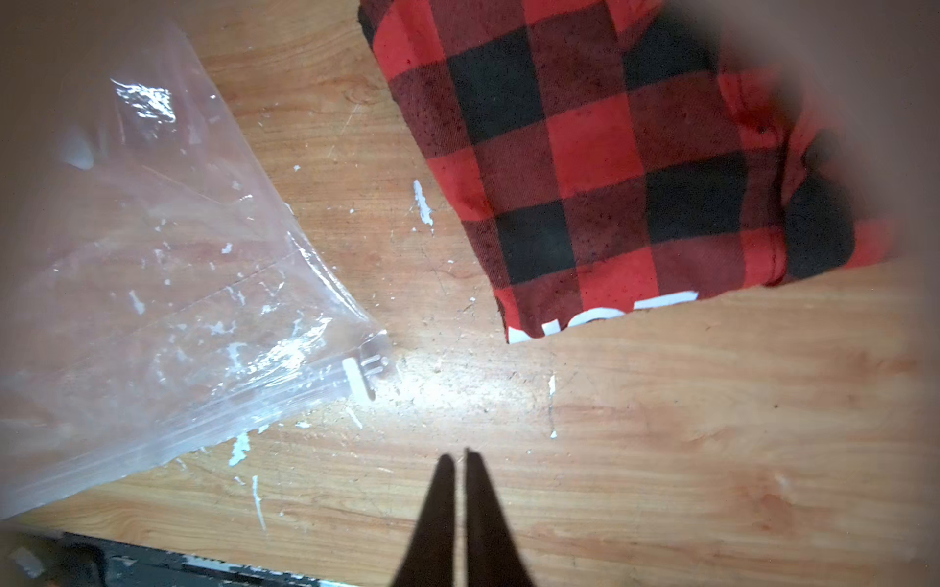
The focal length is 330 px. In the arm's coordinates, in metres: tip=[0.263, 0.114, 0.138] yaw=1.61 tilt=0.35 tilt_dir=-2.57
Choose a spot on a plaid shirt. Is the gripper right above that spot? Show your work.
Plaid shirt: at (631, 164)
Spot straight below the gripper: (499, 337)
Offset right in the image ≈ 0.065 m
Offset up in the image ≈ 0.096 m
Image right, in the arm's axes = (cos(yaw), sin(yaw)) = (cos(1.61), sin(1.61)) = (-0.039, 0.999)
Image up, in the arm's axes = (-sin(yaw), cos(yaw)) = (-0.999, -0.039)
Move = offset right × image right + offset up × image up = 0.065 × (-0.039, 0.999) + 0.096 × (-0.999, -0.039) = (-0.098, 0.061) m
New position = tip + move = (0.263, 0.114) + (-0.098, 0.061) = (0.165, 0.175) m
Length of the move = √((-0.098)² + 0.061²) = 0.115 m
Lined up (within 0.02 m)? 0.115 ≥ 0.02, so no
